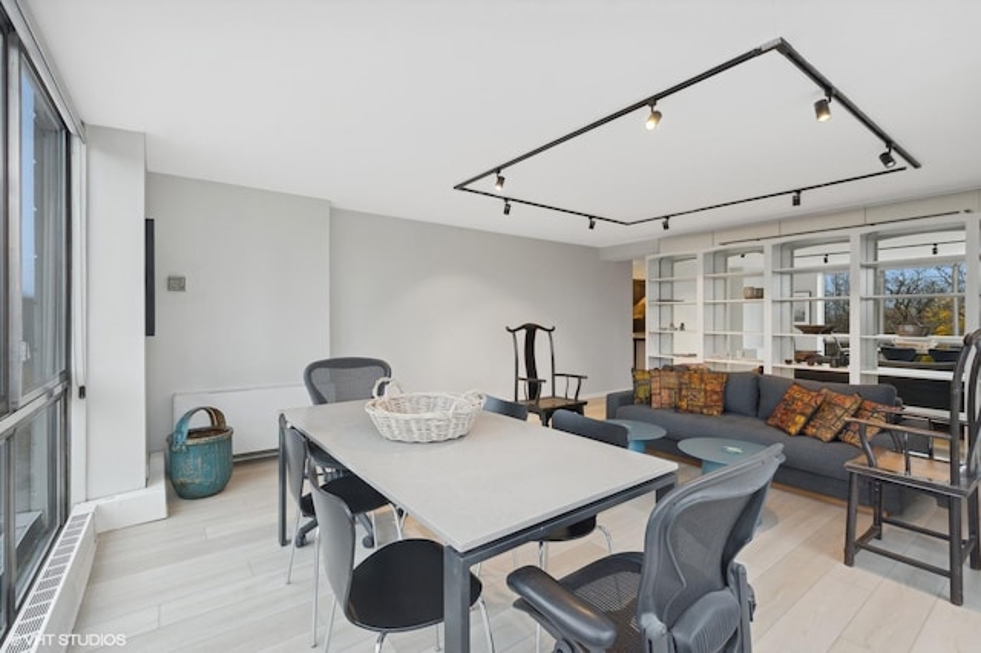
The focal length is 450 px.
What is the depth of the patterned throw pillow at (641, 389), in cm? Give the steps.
Edge pixels: (641, 369), (643, 404)
Real size ≈ 34.6 cm
Size in the image = sqrt((643 - 641)^2 + (404 - 369)^2) = 35 px
Distance = focal length * real size / size in the image = 450 * 34.6 / 35 = 444.9 cm
